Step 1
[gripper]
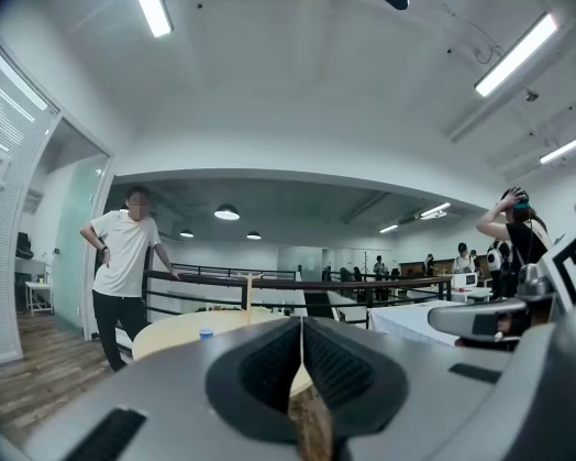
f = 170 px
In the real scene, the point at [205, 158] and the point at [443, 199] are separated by 3.28 metres, point to point.
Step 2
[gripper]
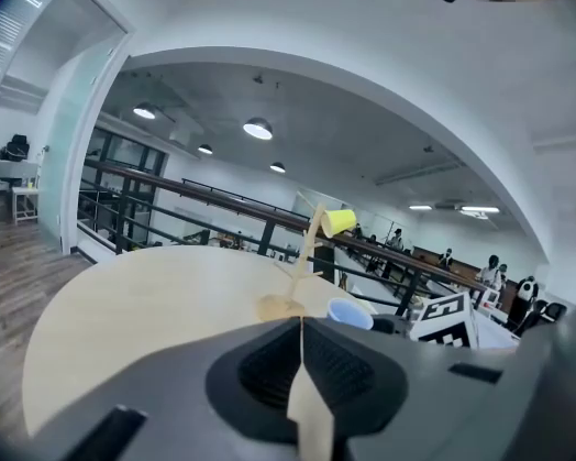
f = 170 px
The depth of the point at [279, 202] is 6.37 metres.
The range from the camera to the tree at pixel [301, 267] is 0.43 metres.
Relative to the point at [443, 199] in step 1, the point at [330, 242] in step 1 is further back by 4.90 metres.
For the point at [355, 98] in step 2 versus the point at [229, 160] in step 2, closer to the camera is the point at [355, 98] in step 2.
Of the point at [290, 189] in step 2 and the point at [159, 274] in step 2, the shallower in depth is the point at [159, 274] in step 2.
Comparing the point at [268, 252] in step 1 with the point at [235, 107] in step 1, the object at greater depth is the point at [268, 252] in step 1.
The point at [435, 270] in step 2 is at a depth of 1.08 metres.
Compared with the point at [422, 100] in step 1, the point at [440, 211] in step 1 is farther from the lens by 2.23 metres.
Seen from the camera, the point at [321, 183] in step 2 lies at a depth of 6.09 metres.
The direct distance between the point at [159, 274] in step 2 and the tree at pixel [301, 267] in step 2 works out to 0.42 metres.
